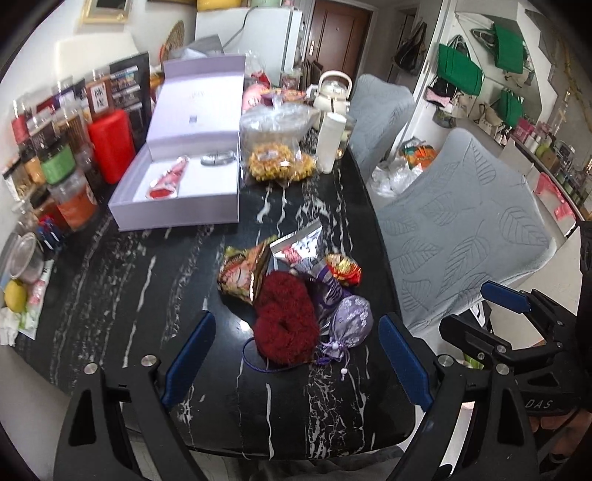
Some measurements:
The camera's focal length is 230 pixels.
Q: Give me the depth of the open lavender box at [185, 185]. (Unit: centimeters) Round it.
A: The camera is 39 cm from the open lavender box at [185, 185].
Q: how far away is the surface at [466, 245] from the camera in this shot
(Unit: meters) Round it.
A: About 0.40 m from the camera.
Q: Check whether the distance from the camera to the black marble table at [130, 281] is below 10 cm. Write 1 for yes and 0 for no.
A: 0
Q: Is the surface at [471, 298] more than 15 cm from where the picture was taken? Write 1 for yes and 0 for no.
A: 1
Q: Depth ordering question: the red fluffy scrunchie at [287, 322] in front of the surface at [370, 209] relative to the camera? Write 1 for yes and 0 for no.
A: 1
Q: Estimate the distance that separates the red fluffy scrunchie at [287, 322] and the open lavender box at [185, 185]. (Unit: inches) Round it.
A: Roughly 13 in in a straight line.
